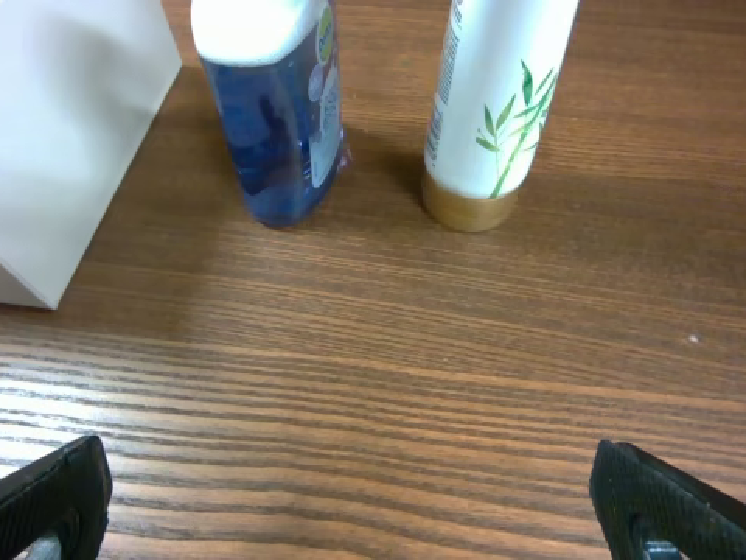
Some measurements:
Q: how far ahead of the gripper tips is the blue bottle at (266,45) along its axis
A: 117 millimetres
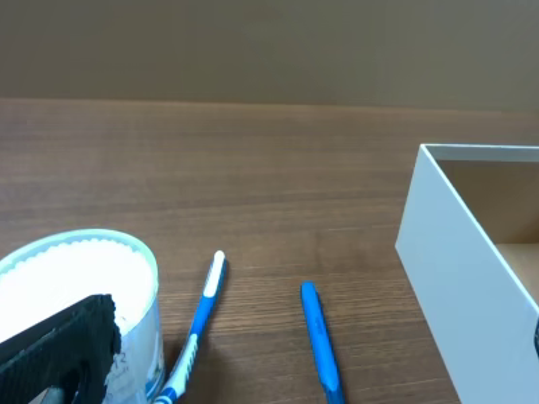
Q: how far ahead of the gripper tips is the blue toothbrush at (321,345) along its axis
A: 124 millimetres
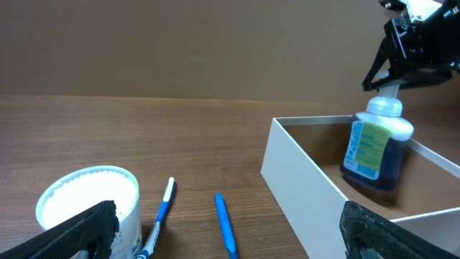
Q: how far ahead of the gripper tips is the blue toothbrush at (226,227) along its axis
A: 124 millimetres
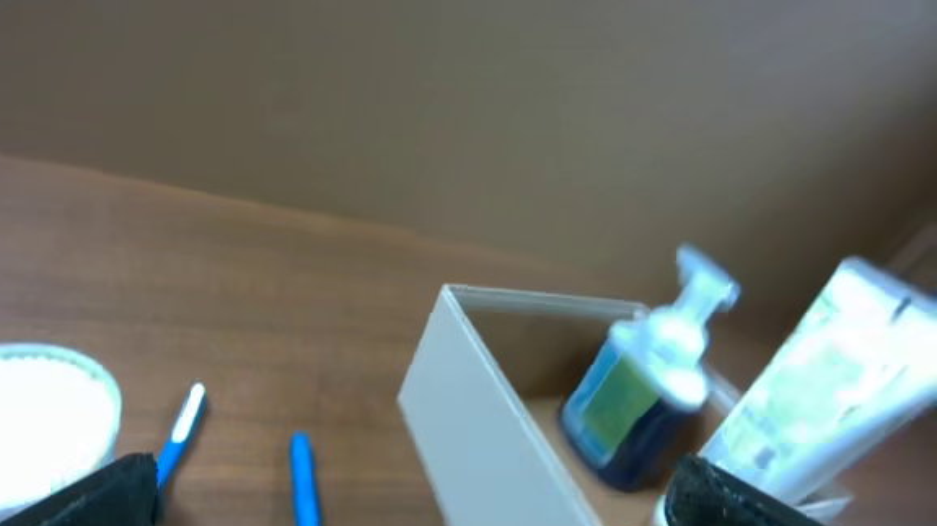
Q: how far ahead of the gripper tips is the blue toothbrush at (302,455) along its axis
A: 170 millimetres
